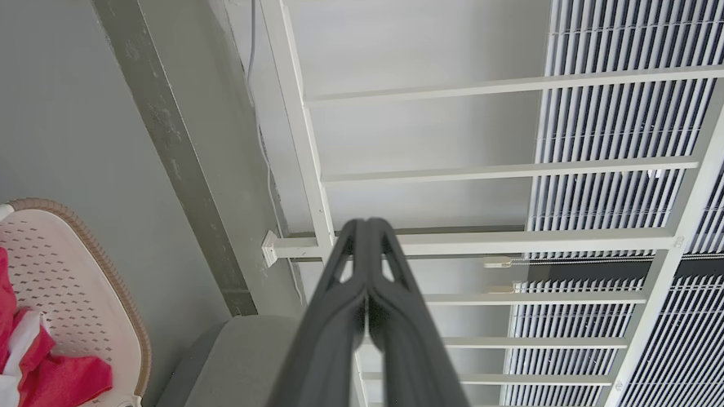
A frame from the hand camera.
Q1. How far is the spot at pixel (210, 383) to the spot at pixel (162, 43)? (Unit: inches)
A1. 22.5

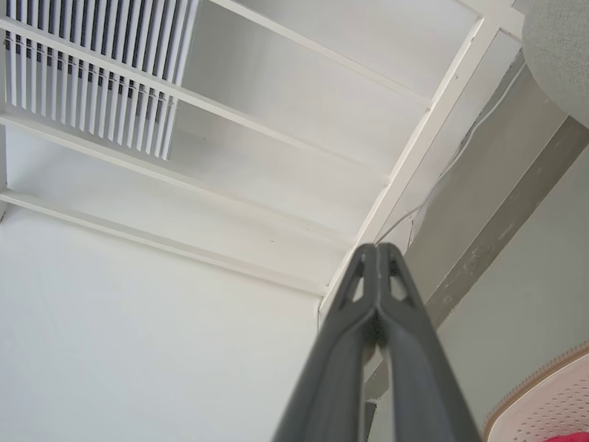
Q2. How far is the spot at pixel (140, 353) to the spot at pixel (92, 114)? (Unit: inches)
A2. 22.4

